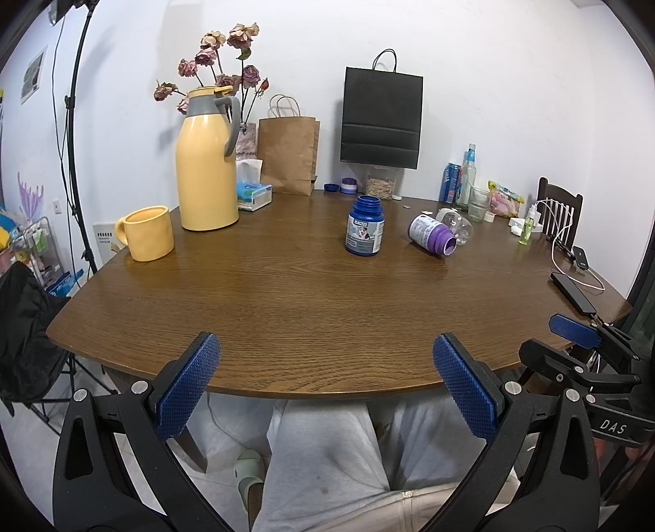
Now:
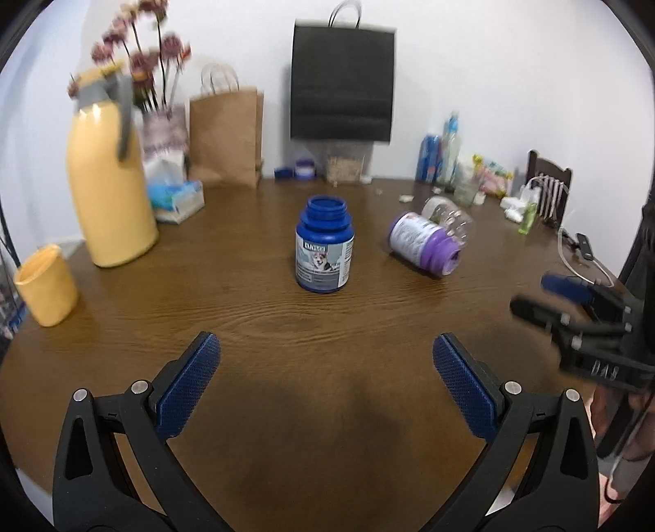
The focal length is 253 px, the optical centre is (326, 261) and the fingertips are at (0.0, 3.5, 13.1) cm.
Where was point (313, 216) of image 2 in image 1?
[360, 204]
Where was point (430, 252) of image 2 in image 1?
[434, 238]
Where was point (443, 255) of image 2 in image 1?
[443, 239]
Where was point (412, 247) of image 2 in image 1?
[423, 235]
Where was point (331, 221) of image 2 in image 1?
[371, 208]
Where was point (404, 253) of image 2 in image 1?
[418, 239]
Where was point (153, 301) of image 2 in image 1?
[231, 256]
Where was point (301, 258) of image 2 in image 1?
[351, 231]
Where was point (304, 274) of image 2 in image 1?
[351, 242]
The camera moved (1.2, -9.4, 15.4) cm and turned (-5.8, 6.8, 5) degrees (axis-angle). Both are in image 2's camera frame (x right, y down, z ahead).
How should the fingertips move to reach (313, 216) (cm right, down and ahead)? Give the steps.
In image 1: (360, 204)
Lens distortion: small
Corrected for the turn = (360, 204) rotated by (5.8, -6.8, -5) degrees = (324, 175)
Parallax in y = 175 − 216 = -41 px
Pixels from centre = 175 − 261 = -86 px
Depth = (focal length × move down − pixels from centre × move ahead) ÷ parallax = (253 × (-9.4) − (-86) × 15.4) ÷ (-41) = (-2378.2 − (-1324.4)) ÷ (-41) = -1053.8 ÷ (-41) = 25.7 cm
Right of the camera = (x − centre x) × depth ÷ focal length = (313 − 326) × 25.7 ÷ 253 = -1.3 cm
Down from the camera = (y − centre y) × depth ÷ focal length = (216 − 261) × 25.7 ÷ 253 = -4.6 cm
From the fingertips = (right, down, depth) − fingertips = (-1.3, -4.6, 25.7) − (0.0, 3.5, 13.1) = (-1.3, -8.1, 12.6) cm
Would closing now pinch that exact spot? no
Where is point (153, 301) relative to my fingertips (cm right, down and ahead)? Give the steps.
In image 1: (231, 256)
Lens distortion: too large to triangulate
Estimated depth ≈ 25.1 cm
Right of the camera ≈ -20.9 cm
Down from the camera ≈ 4.9 cm
From the fingertips = (right, down, depth) − fingertips = (-20.9, 4.9, 25.1) − (0.0, 3.5, 13.1) = (-20.9, 1.4, 12.0) cm
Would closing now pinch that exact spot? no
